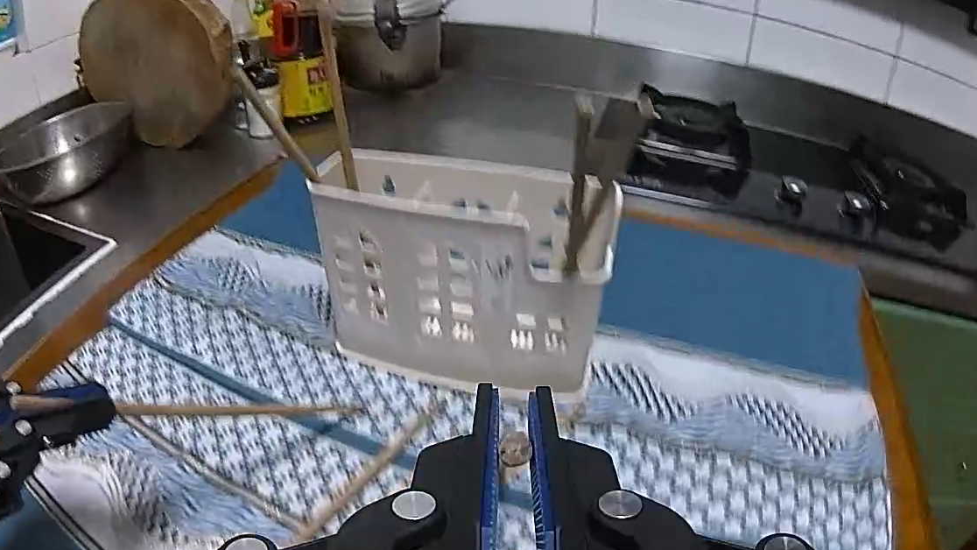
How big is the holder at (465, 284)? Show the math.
Physical size ≈ 18.6 cm
Opposite edges: (321, 256), (604, 290)
Size in pixels = √((604 − 321)² + (290 − 256)²) = 285 px
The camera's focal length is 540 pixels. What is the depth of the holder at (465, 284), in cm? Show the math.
Depth = focal length × physical size ÷ size in pixels = 540 × 18.6 ÷ 285 = 35.2 cm
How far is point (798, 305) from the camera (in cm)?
45.2
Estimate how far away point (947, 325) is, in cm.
57.2
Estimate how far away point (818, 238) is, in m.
0.65
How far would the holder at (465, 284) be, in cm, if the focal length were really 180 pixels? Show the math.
Depth = focal length × physical size ÷ size in pixels = 180 × 18.6 ÷ 285 = 11.7 cm
